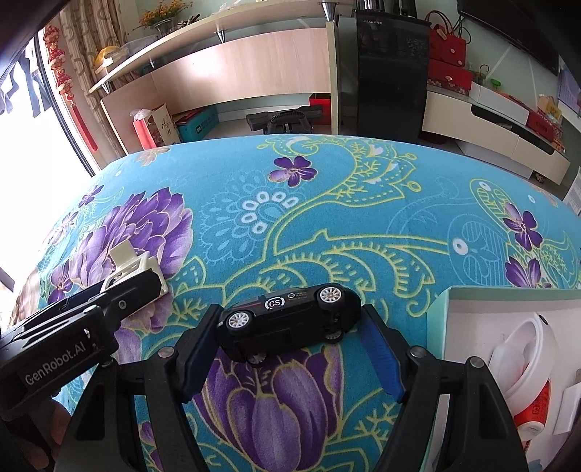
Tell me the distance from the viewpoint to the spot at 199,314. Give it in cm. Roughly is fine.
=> 13 centimetres.
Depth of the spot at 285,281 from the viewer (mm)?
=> 138 millimetres.
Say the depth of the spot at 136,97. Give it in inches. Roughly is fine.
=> 35 inches.
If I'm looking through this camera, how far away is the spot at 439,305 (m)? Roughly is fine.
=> 0.09 metres.
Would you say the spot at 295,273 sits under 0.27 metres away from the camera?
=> Yes.
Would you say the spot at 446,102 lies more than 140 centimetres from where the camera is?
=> No.
